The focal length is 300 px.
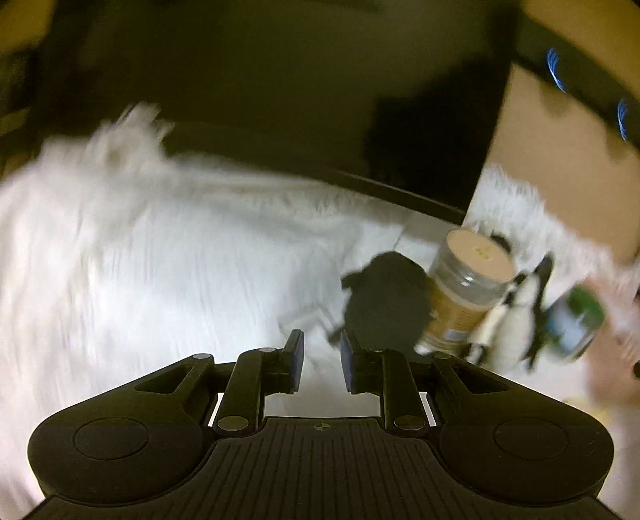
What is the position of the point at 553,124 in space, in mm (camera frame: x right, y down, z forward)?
(342, -203, 301)

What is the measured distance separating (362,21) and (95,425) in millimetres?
316

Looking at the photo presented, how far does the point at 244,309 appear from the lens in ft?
0.722

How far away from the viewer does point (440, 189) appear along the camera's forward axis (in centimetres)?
27.8

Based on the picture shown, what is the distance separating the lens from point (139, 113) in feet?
0.960

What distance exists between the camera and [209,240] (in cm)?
26.0

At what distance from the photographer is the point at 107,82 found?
0.274 metres

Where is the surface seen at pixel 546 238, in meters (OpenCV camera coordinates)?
(0.336, -0.036, 0.350)

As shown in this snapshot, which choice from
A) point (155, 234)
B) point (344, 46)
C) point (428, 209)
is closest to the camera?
point (344, 46)

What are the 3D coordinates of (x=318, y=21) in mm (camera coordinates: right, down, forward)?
(-2, -226, 212)

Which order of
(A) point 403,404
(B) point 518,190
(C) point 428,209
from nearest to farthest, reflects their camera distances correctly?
(A) point 403,404, (C) point 428,209, (B) point 518,190

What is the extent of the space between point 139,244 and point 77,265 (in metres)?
0.071

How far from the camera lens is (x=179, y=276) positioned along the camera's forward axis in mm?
231

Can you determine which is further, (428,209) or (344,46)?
(428,209)

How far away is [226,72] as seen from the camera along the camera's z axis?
0.258m

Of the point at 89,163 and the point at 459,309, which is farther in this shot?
the point at 89,163

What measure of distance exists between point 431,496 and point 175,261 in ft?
0.829

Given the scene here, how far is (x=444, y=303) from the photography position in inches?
9.01

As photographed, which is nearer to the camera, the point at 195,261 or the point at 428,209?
the point at 195,261

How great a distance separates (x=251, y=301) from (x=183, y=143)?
22.9 cm

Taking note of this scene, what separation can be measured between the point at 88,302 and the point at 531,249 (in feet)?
1.749

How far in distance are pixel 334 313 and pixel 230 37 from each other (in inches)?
11.84

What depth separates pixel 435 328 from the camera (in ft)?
0.796
